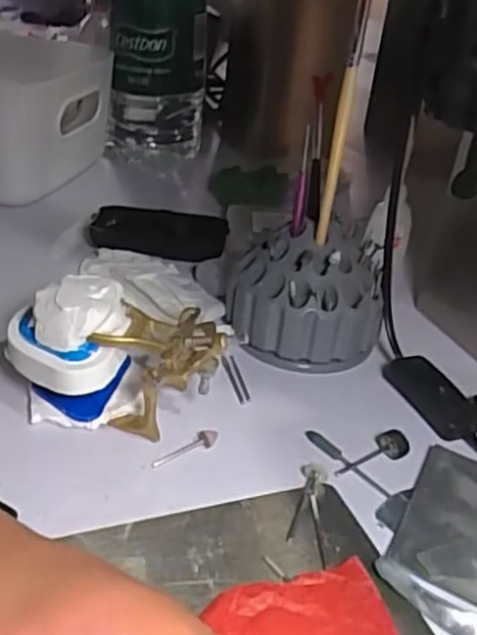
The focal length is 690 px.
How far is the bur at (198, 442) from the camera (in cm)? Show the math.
Opposite edges: (151, 462), (217, 437)
Physical size ≈ 3.9 cm
Size in the image = sqrt((217 - 151)^2 + (462 - 437)^2) = 71 px
Distance = focal length * physical size / size in the image = 690 * 3.9 / 71 = 37.9 cm
